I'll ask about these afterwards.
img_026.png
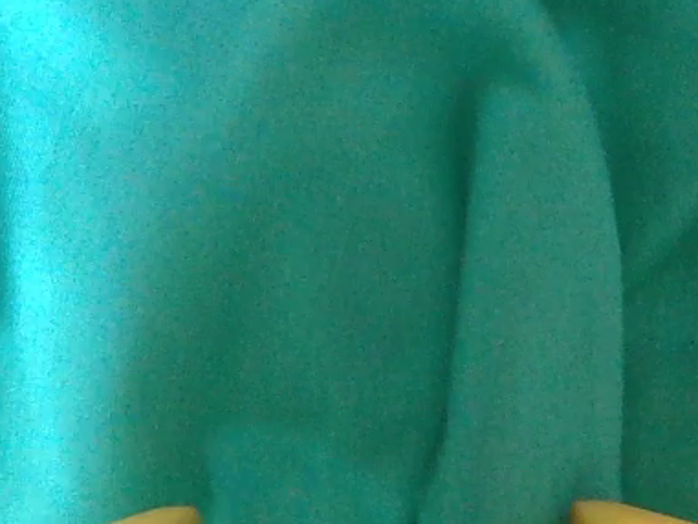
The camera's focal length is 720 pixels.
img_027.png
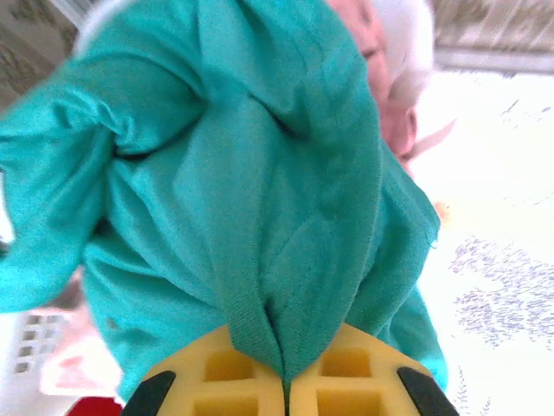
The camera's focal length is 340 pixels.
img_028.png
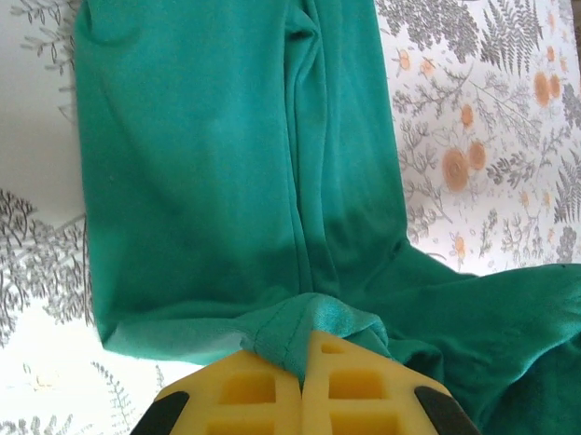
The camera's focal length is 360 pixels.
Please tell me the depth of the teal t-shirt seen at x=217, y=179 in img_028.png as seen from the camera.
approximately 180 millimetres
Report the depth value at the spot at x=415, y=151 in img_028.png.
approximately 285 millimetres
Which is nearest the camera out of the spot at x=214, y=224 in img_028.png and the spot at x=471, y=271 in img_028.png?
the spot at x=214, y=224 in img_028.png
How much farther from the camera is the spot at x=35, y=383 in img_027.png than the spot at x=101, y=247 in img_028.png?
79 millimetres
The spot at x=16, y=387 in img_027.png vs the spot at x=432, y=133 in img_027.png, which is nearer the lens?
the spot at x=432, y=133 in img_027.png
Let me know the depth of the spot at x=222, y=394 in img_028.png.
approximately 67 millimetres
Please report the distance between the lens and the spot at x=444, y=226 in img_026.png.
approximately 103 millimetres
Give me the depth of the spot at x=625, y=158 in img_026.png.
approximately 100 millimetres
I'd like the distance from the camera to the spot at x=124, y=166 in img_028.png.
approximately 159 millimetres
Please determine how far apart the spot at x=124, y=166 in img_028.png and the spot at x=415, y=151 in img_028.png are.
approximately 215 millimetres
